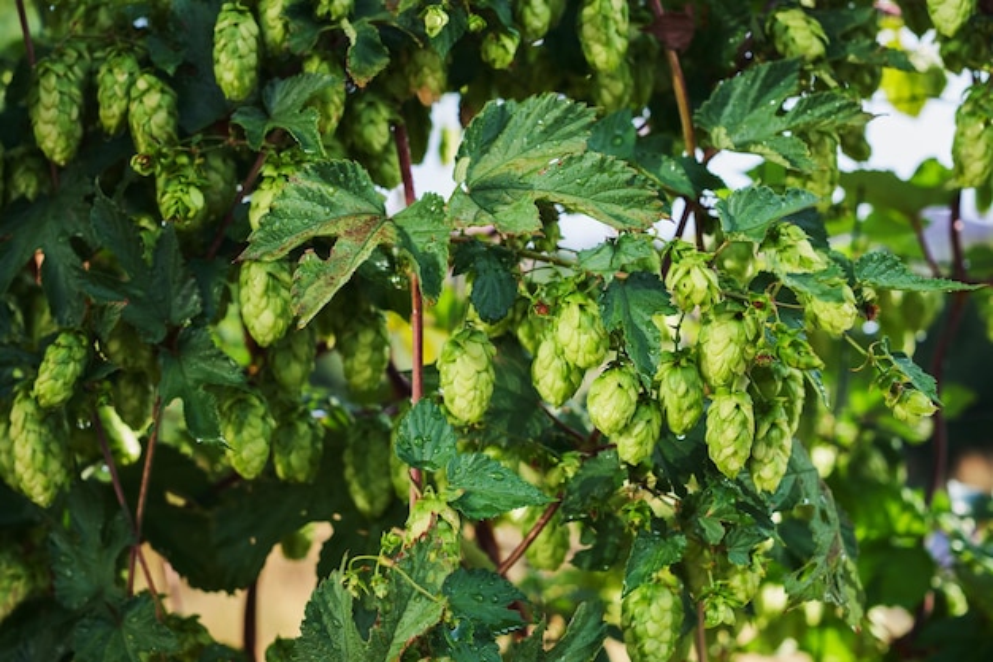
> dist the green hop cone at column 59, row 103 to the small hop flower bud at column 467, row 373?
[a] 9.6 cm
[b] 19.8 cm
b
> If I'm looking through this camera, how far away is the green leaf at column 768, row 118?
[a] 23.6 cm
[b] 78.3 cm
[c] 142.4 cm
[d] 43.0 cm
b
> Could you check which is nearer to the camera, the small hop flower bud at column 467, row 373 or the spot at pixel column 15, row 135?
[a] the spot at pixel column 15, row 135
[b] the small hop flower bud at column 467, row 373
b
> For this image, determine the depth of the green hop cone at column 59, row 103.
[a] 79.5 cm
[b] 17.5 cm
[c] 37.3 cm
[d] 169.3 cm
a
